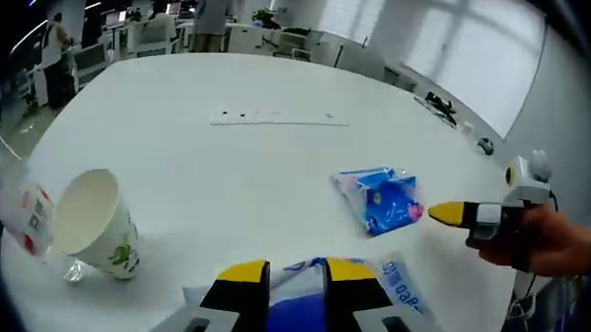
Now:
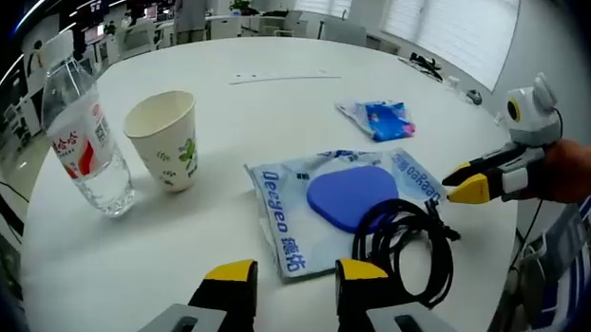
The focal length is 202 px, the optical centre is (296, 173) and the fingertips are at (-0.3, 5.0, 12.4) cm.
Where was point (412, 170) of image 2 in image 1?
[403, 289]
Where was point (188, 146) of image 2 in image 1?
[120, 253]
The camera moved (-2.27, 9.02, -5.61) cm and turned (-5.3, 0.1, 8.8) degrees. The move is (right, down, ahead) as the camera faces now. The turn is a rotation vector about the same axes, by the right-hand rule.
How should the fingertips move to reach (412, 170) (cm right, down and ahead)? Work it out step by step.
Same point in image 1: (403, 289)
Lens distortion: too large to triangulate
Depth by eye ≈ 23.0 cm
Right of the camera ≈ 15.0 cm
Down from the camera ≈ -0.5 cm
From the fingertips = (right, down, depth) - fingertips = (15.0, -0.5, 23.0) - (-0.3, 5.0, 12.4) = (15.3, -5.5, 10.6) cm
Would the fingertips close on that exact spot? no
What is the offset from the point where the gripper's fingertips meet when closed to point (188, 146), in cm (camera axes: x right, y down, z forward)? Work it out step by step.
Same point in image 1: (120, 253)
Lens distortion: too large to triangulate
Depth by eye ≈ 15.7 cm
Right of the camera ≈ -9.4 cm
Down from the camera ≈ -2.4 cm
From the fingertips = (right, down, depth) - fingertips = (-9.4, -2.4, 15.7) - (-0.3, 5.0, 12.4) = (-9.1, -7.4, 3.3) cm
Would the fingertips close on that exact spot? no
